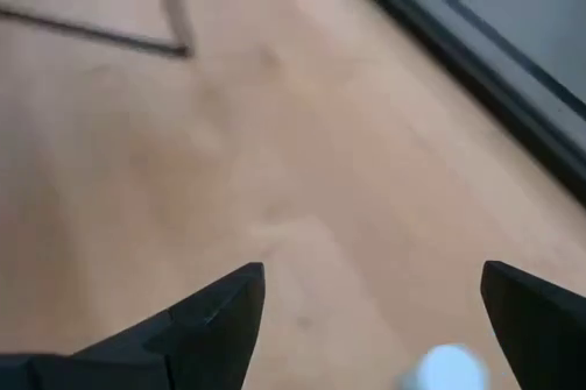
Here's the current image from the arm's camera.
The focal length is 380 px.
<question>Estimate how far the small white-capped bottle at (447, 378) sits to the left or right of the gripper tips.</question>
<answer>3.1 centimeters to the right to line up with the small white-capped bottle at (447, 378).</answer>
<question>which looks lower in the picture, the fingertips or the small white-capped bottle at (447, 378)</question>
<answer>In the picture, the small white-capped bottle at (447, 378) appears lower than the fingertips.</answer>
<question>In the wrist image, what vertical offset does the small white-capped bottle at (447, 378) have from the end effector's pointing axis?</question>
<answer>5.1 centimeters down in the tool frame.</answer>
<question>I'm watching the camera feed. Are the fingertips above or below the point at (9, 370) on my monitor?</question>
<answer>In the picture, the fingertips are above the point at (9, 370).</answer>
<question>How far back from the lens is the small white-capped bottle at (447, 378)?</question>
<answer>The small white-capped bottle at (447, 378) sits about 13.8 centimeters away.</answer>
